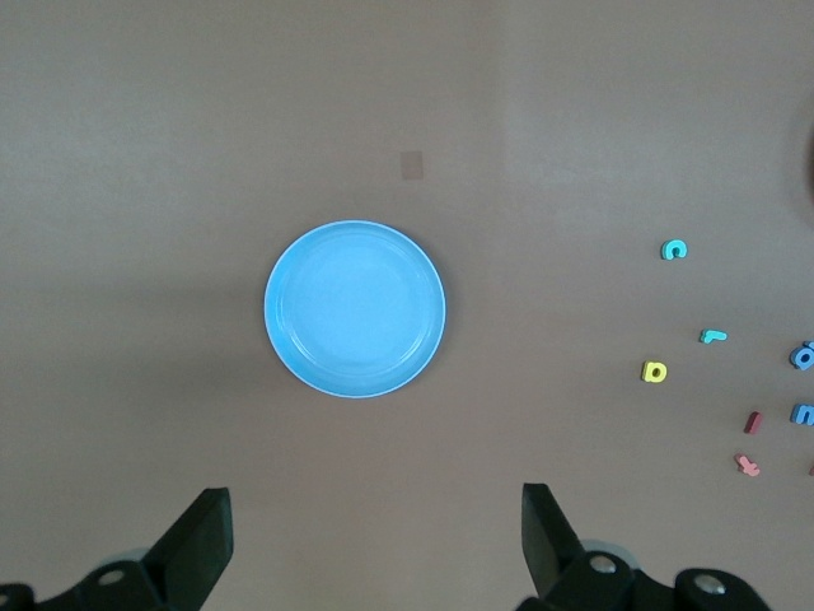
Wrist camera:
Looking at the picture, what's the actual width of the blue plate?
19.9 cm
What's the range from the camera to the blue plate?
56.1 cm
